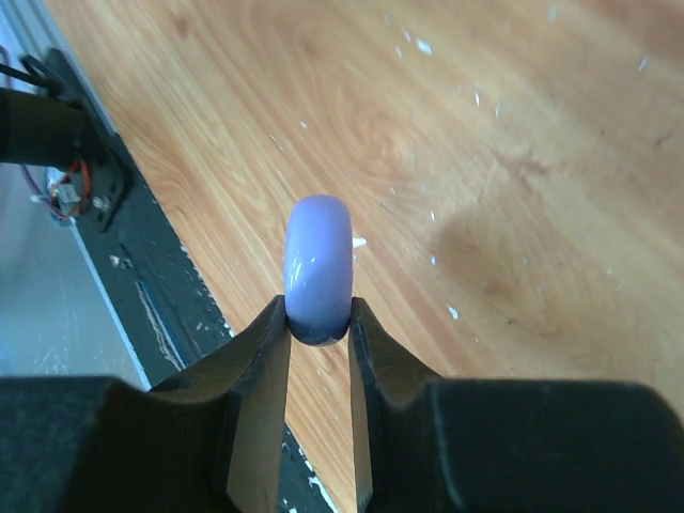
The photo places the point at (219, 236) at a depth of 11.4 inches.
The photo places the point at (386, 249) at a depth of 8.4 inches.
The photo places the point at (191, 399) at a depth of 2.5 inches.
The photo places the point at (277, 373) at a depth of 4.3 inches.
